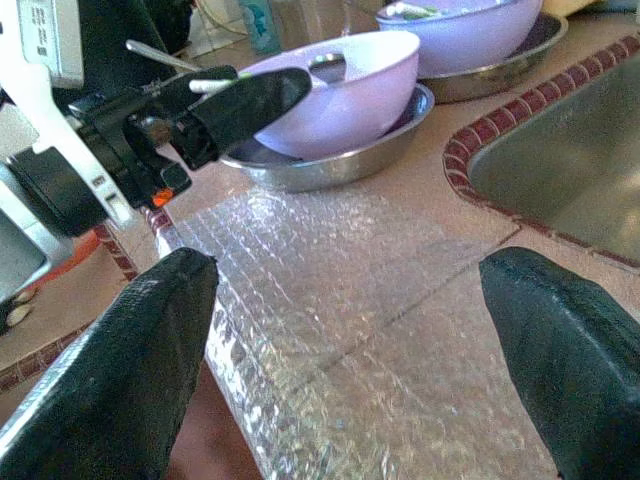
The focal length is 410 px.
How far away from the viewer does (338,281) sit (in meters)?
0.200

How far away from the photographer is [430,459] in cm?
12.3

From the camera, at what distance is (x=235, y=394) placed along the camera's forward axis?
0.169 meters

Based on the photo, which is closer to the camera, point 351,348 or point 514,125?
point 351,348

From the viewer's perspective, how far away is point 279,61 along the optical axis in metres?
0.339

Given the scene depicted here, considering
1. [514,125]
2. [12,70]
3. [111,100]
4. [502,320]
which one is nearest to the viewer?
[502,320]

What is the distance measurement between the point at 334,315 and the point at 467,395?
0.218 ft

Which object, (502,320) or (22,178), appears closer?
(502,320)

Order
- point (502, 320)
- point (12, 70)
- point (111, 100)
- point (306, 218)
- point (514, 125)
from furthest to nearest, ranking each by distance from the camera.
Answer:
1. point (514, 125)
2. point (306, 218)
3. point (111, 100)
4. point (12, 70)
5. point (502, 320)

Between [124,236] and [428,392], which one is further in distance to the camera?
[124,236]

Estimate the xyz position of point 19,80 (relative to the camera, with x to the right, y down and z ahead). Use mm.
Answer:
(-123, -64, 163)

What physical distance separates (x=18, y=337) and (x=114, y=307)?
45.9cm

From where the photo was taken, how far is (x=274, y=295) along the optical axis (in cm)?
20.3

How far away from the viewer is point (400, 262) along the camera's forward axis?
0.657 feet

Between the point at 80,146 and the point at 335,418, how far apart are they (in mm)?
160

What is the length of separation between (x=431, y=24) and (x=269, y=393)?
0.304 meters

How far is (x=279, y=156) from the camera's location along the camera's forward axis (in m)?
0.302

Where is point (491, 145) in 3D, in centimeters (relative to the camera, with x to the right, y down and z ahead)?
(12.9, -6.8, 30.0)

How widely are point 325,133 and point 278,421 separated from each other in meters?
0.173

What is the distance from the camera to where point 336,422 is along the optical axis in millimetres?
141

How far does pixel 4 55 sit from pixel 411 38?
23.8 centimetres

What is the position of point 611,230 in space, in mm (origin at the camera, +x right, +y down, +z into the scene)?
(284, -5, 386)

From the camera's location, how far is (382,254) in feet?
0.683
